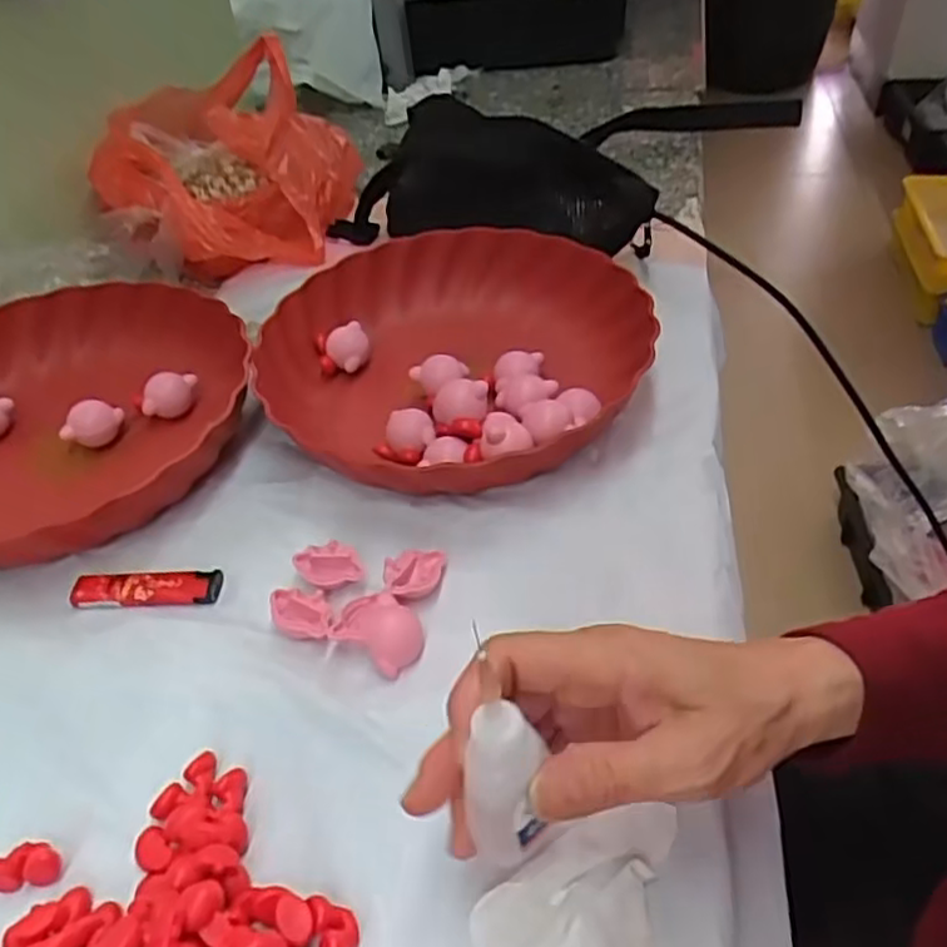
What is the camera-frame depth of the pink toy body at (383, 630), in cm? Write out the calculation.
Opposite edges: (346, 604), (419, 658)
Actual size across the view ≈ 4.3 cm
Size in pixels = sqrt((419 - 346)^2 + (658 - 604)^2) = 91 px
Focal length ≈ 800 px
Distance from the camera = focal length * actual size / size in pixels = 800 * 4.3 / 91 = 37.8 cm
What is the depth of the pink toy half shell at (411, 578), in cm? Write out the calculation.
Opposite edges: (383, 572), (444, 572)
Actual size across the view ≈ 3.1 cm
Size in pixels = 444 - 383 = 61 px
Distance from the camera = focal length * actual size / size in pixels = 800 * 3.1 / 61 = 40.7 cm
